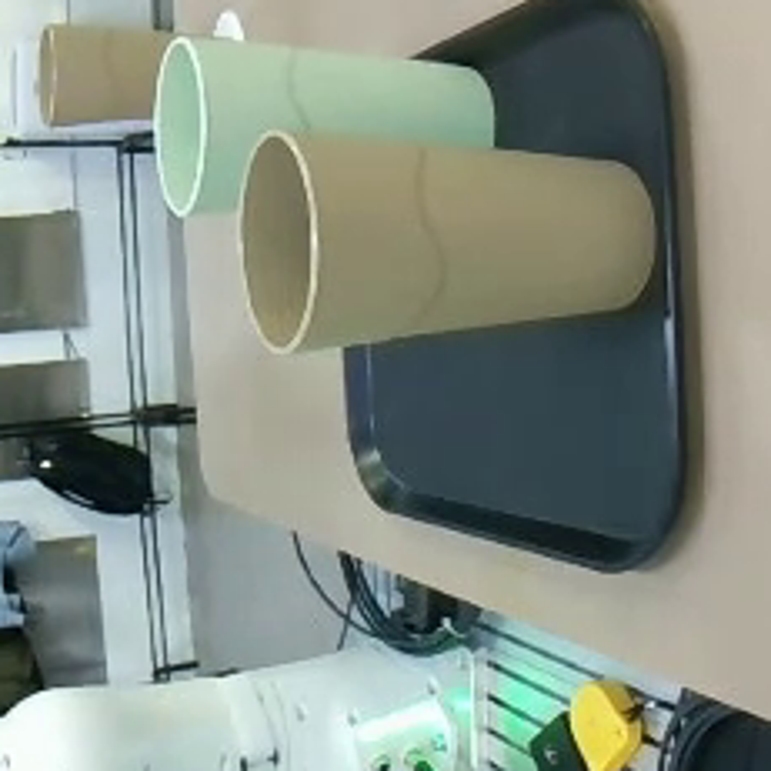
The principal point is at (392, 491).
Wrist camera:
Input: so where's the cup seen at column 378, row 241 relative to the camera? x, y, z please, in inches, axes x right, y down, z forward.
Output: (-0.3, -3.6, 16.8)
